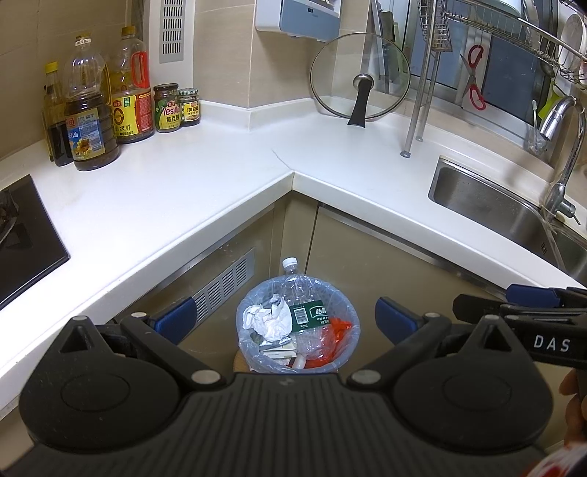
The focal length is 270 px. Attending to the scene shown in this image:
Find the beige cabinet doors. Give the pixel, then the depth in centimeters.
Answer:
(385, 264), 48.3 centimeters

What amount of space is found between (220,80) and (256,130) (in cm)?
17.6

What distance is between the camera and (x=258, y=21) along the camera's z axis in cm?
49.3

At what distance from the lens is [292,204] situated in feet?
1.895

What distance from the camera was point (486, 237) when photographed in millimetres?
372

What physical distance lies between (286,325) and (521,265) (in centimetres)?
42.5

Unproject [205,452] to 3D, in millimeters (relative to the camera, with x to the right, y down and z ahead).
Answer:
(-15, 41, 36)

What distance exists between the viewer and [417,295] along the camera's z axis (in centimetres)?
45.8

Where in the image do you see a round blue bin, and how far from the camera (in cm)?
(298, 323), 49.5 cm

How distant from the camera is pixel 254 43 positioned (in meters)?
0.539

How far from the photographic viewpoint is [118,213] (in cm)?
37.3

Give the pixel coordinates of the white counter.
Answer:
(205,191)

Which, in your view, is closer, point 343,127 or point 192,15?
point 192,15

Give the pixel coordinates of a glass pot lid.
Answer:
(359, 79)

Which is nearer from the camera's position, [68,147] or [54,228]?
[54,228]

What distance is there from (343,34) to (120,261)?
3.292ft

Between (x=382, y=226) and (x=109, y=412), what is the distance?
44.8cm

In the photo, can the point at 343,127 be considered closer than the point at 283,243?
No

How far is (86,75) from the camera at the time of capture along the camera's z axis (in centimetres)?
35.6

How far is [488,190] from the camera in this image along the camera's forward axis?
2.187 feet

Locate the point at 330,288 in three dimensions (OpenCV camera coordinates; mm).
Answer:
(93, 123, 574)
